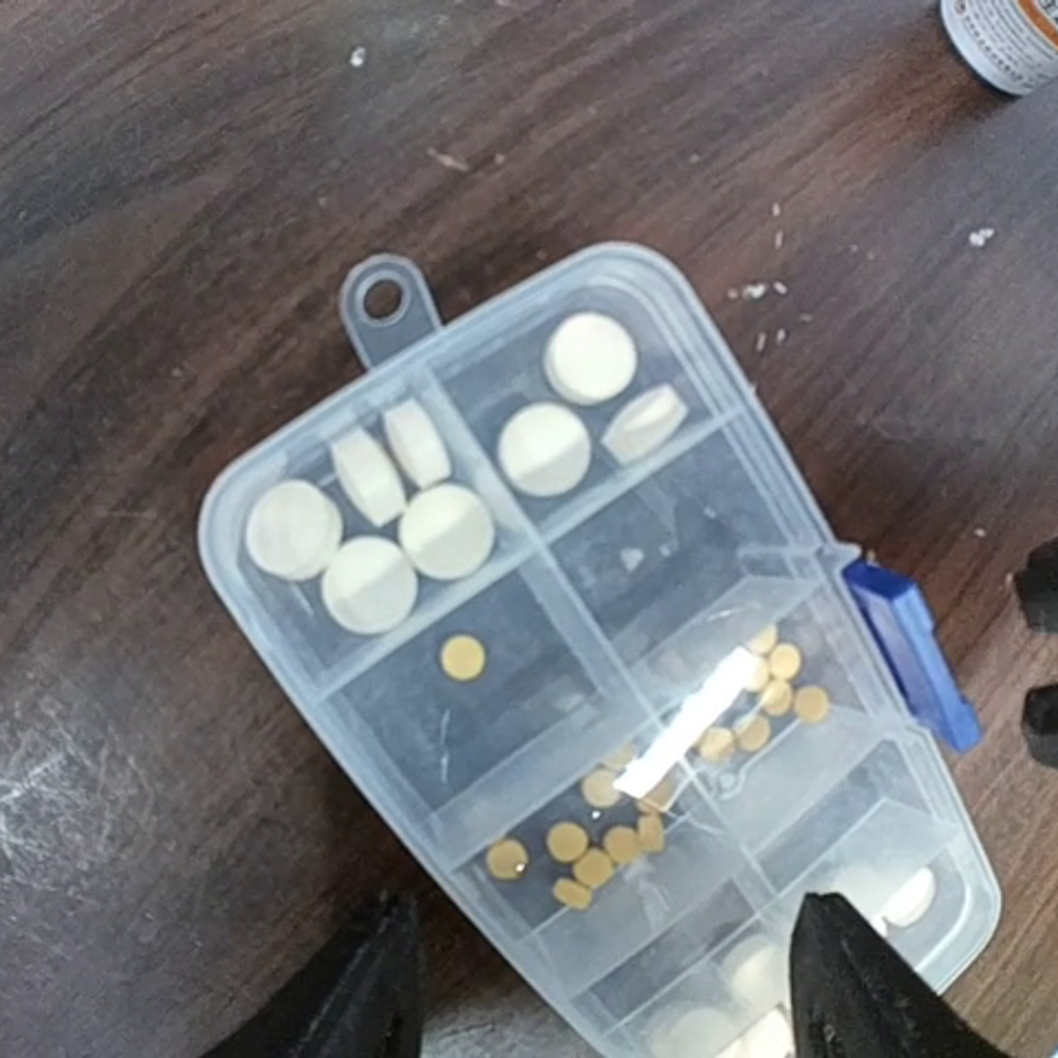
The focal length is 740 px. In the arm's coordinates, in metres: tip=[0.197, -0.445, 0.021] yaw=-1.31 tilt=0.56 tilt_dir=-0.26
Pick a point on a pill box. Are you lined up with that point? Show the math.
Pill box: at (651, 611)
Spot straight below the gripper: (592, 914)
Error right in the picture ≈ 0.009 m
Error up in the picture ≈ 0.045 m
Picture right, in the arm's axes = (cos(yaw), sin(yaw)) = (cos(-1.31), sin(-1.31)) = (0.258, -0.966)
Picture up, in the arm's axes = (-sin(yaw), cos(yaw)) = (0.966, 0.258)
Move = error right * picture right + error up * picture up = 0.009 * (0.258, -0.966) + 0.045 * (0.966, 0.258) = (0.046, 0.003) m
Goal = tip + move = (0.197, -0.445) + (0.046, 0.003) = (0.243, -0.442) m
Distance to move = sqrt(0.046^2 + 0.003^2) = 0.046 m
Lined up (within 0.02 m)? 0.046 >= 0.02, so no
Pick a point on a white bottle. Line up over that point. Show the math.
White bottle: at (1017, 45)
Spot straight below the gripper: (592, 914)
Error right in the picture ≈ 0.094 m
Error up in the picture ≈ 0.170 m
Picture right, in the arm's axes = (cos(yaw), sin(yaw)) = (cos(-1.31), sin(-1.31)) = (0.258, -0.966)
Picture up, in the arm's axes = (-sin(yaw), cos(yaw)) = (0.966, 0.258)
Move = error right * picture right + error up * picture up = 0.094 * (0.258, -0.966) + 0.170 * (0.966, 0.258) = (0.188, -0.047) m
Goal = tip + move = (0.197, -0.445) + (0.188, -0.047) = (0.385, -0.492) m
Distance to move = sqrt(0.188^2 + (-0.047)^2) = 0.194 m
Lined up to begin with (within 0.02 m)? 0.194 >= 0.02, so no
